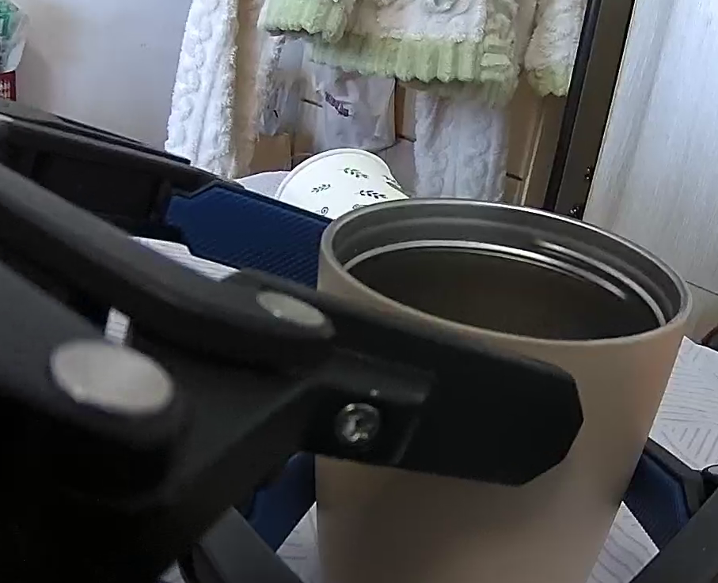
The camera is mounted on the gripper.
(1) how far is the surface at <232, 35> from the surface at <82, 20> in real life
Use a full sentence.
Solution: Measured point to point, the surface at <82, 20> and the surface at <232, 35> are 58.0cm apart.
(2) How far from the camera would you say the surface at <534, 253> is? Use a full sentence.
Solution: Relative to the camera, the surface at <534, 253> sits at a depth of 13.0cm.
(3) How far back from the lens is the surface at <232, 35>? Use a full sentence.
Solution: From the viewpoint of this photo, the surface at <232, 35> is 83.1cm away.
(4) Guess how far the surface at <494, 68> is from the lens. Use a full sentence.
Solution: The range from the camera to the surface at <494, 68> is 70.4cm.
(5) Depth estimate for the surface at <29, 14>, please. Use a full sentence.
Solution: From the lens, the surface at <29, 14> is about 103.8cm away.
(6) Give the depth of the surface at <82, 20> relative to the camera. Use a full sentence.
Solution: The camera is separated from the surface at <82, 20> by 113.4cm.
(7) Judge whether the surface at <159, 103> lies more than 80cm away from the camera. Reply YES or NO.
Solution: YES.
